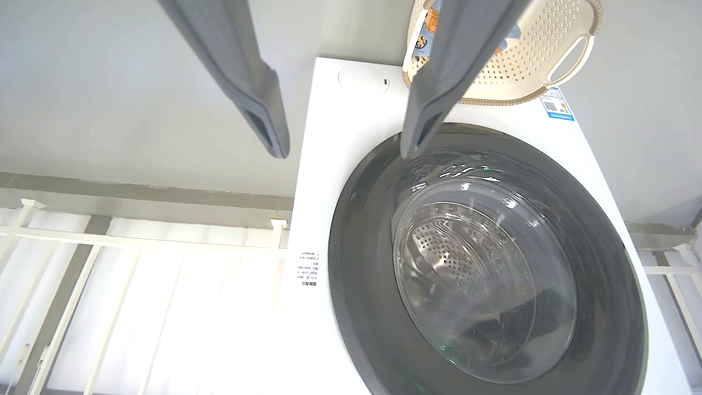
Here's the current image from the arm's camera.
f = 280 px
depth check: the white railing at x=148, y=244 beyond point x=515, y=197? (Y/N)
Y

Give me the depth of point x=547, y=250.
18.1 inches

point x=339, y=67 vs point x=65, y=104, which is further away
point x=65, y=104

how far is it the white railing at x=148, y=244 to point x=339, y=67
43.5 inches

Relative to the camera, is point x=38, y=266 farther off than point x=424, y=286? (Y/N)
Y

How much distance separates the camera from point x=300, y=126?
32.2 inches

